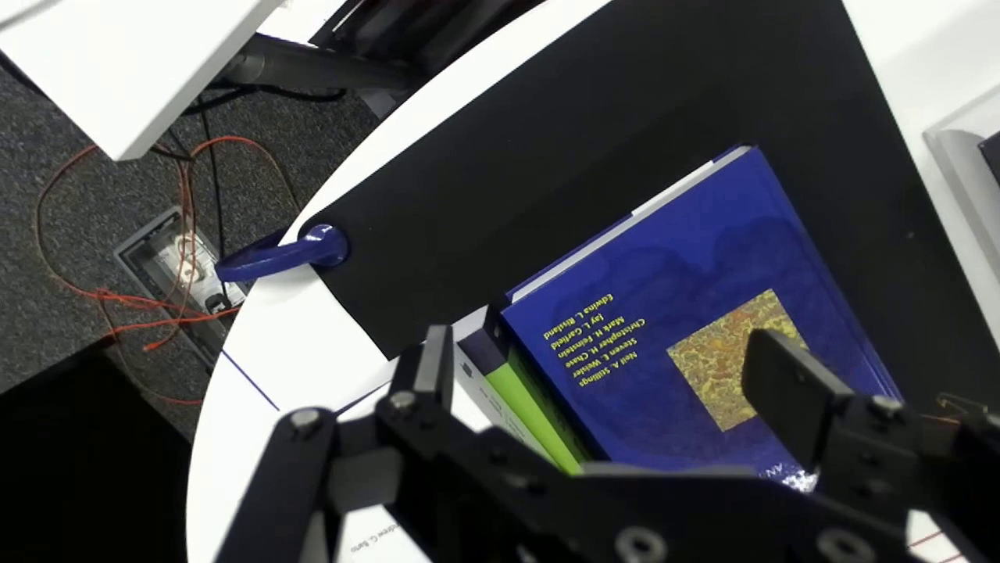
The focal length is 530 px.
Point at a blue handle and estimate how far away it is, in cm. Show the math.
Location: (273, 259)
Edge pixels: (215, 265), (348, 240)
Size in pixels = sqrt((348 - 215)**2 + (265 - 240)**2) = 135 px
Real size ~ 9.2 cm
Distance from the camera = focal length * real size / size in pixels = 530 * 9.2 / 135 = 36.1 cm
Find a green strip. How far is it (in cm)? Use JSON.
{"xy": [538, 422], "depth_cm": 36.4}
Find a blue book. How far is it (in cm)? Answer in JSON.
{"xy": [680, 259], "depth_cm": 32.9}
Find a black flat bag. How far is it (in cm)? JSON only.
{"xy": [546, 156], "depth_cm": 35.1}
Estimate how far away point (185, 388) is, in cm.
130.3
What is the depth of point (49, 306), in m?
1.26
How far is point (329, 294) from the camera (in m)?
0.39
